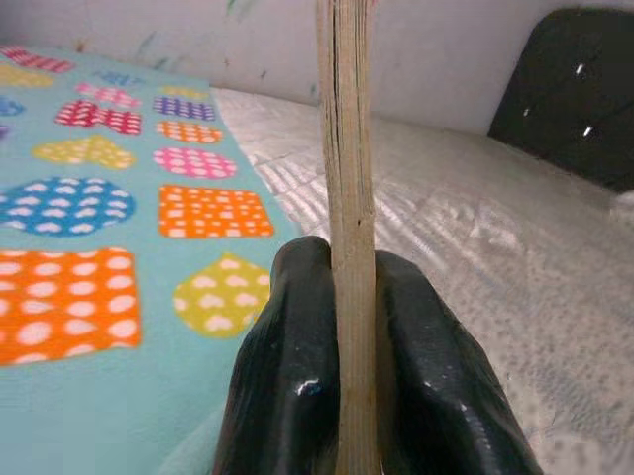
**More than 0.3 m between the camera and point (320, 209)?**
Yes

**Point (52, 259) is how far from the camera? [m]**
0.342 m

**Along the viewing direction, how far away is point (165, 154)? [m]**
0.616 m

**Which one is more distant from the lens: point (559, 384) or point (379, 401)?**
Point (559, 384)

**Is point (55, 287) less than 0.14 m from the camera?**
No

**Need depth of point (571, 376) from the camera. [m]**
0.371 m

